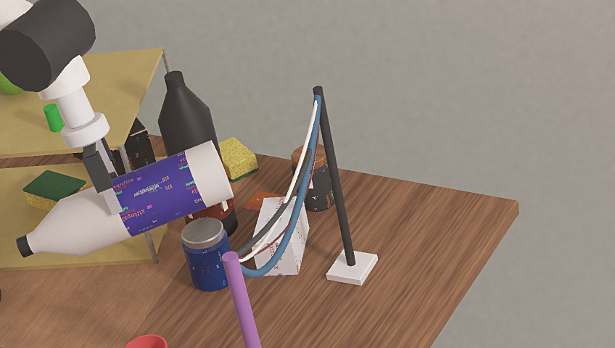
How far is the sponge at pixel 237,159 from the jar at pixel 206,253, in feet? 1.1 ft.
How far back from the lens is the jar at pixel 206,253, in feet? 6.8 ft.
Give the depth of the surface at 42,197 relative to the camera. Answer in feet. 7.8 ft.
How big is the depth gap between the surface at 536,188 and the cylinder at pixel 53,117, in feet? 3.7 ft.
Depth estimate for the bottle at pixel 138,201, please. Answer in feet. 6.0 ft.
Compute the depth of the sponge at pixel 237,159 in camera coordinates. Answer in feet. 7.8 ft.
